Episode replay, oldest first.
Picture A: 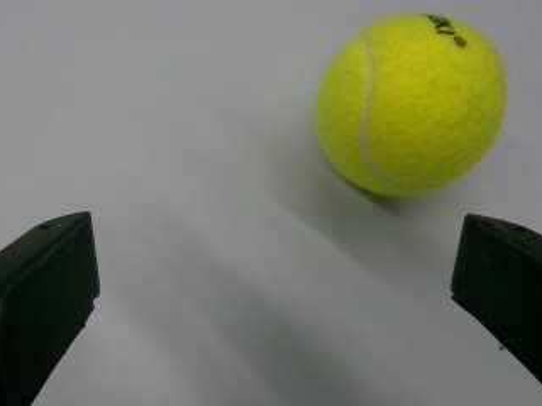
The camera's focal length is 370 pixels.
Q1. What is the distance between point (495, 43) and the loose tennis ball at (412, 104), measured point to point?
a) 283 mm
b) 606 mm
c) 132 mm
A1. c

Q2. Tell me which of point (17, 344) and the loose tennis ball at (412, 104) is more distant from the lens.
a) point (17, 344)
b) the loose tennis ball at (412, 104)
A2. b

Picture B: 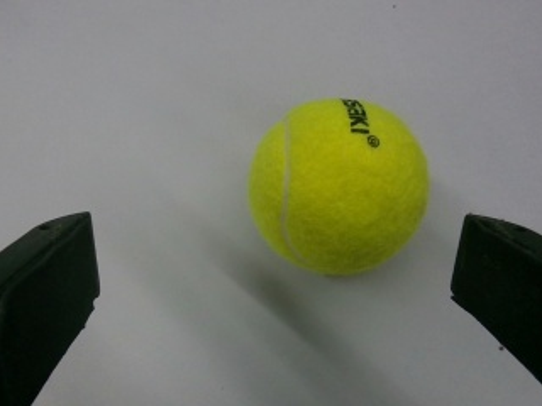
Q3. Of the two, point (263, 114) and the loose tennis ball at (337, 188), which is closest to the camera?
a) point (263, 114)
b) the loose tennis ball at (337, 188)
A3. b

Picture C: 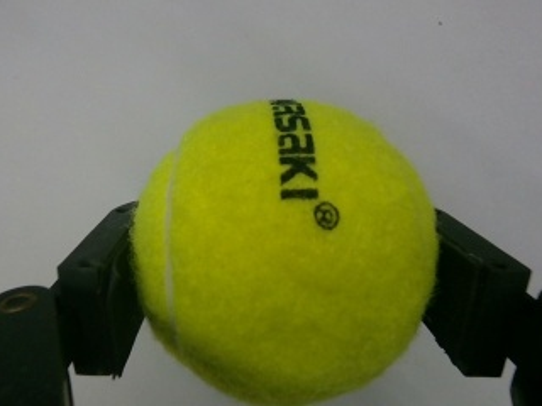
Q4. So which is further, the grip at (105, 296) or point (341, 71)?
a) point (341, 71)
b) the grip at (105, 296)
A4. a

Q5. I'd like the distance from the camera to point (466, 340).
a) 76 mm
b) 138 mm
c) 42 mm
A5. a

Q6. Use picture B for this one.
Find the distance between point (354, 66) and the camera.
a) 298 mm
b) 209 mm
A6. b

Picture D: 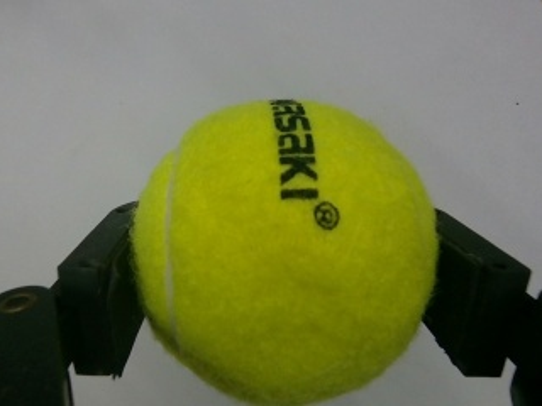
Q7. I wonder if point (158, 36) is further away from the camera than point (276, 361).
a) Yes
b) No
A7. a

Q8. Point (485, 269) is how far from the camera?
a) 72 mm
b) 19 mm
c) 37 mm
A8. a

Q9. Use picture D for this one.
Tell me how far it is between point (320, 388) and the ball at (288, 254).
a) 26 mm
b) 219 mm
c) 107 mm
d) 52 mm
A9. a

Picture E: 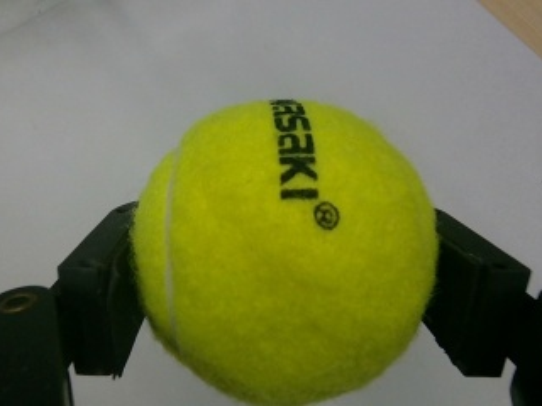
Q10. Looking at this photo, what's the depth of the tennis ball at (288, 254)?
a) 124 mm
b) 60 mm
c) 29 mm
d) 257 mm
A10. b

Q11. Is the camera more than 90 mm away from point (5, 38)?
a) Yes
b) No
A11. a

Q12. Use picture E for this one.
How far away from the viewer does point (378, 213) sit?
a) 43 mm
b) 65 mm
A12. b

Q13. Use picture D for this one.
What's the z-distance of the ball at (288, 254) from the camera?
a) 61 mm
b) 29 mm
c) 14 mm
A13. a

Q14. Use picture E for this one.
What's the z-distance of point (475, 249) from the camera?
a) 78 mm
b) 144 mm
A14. a

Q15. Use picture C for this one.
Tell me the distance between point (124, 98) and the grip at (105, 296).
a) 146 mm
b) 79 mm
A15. a

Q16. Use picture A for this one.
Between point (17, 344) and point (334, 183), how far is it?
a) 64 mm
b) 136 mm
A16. b

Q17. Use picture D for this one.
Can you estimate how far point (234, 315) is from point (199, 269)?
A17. 10 mm

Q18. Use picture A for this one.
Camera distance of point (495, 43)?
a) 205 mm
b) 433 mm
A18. a

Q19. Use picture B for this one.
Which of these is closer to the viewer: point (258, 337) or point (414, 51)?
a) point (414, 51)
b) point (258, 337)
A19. b

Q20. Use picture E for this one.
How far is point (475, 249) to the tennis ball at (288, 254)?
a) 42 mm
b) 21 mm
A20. a

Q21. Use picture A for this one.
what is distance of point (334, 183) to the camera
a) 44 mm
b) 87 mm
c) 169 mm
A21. c

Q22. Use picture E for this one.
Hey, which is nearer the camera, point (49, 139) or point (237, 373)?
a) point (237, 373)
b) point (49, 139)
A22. a

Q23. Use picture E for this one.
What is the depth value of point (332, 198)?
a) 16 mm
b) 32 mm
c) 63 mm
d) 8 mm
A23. c

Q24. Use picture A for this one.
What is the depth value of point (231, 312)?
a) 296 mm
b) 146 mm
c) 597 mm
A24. b

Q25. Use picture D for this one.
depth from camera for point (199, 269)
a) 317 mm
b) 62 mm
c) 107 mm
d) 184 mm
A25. b

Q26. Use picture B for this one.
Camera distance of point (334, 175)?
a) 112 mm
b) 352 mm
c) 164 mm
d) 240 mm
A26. a

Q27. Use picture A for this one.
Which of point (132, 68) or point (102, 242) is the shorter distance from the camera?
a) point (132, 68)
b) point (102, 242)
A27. b

